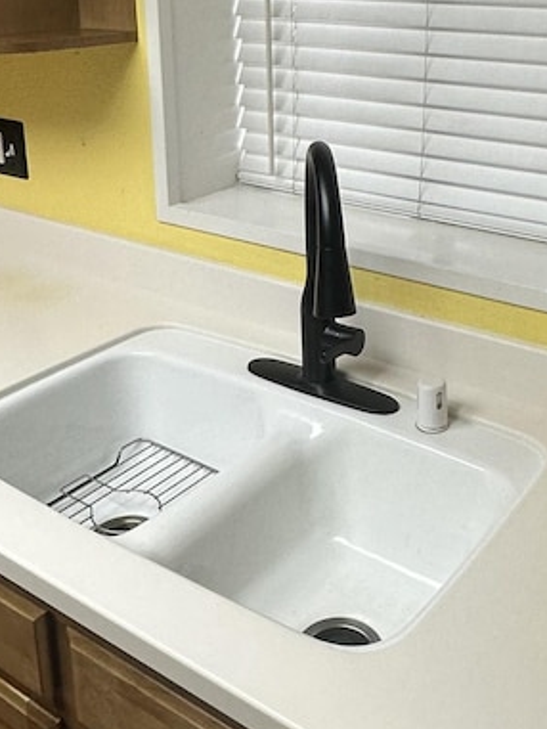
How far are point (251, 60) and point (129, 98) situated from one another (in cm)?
24

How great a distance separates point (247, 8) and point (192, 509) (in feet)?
3.11

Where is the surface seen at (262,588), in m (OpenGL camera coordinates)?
(-0.01, -0.30, -1.27)

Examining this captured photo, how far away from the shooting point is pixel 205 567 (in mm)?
1197

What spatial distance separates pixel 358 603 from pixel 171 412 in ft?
1.55

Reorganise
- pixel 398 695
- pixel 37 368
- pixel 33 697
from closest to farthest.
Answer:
pixel 398 695, pixel 33 697, pixel 37 368

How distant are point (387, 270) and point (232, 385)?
315 mm

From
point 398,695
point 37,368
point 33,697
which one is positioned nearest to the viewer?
point 398,695

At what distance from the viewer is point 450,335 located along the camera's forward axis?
1342mm

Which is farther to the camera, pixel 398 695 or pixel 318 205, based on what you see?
pixel 318 205

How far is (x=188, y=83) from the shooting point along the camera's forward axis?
1.59 metres

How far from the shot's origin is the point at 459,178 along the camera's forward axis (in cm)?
143

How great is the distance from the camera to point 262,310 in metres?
1.57

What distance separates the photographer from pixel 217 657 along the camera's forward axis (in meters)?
0.91

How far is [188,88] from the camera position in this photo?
5.23ft

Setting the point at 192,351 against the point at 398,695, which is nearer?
the point at 398,695

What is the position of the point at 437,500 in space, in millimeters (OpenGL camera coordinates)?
(232, -185, -1251)

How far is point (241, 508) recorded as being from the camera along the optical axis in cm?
124

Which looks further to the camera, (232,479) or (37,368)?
(37,368)

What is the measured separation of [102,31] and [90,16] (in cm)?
6

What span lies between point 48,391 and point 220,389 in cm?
27

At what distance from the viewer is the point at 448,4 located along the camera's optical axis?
133 cm

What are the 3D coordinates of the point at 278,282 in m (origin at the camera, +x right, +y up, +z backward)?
(0.01, 0.15, -1.53)
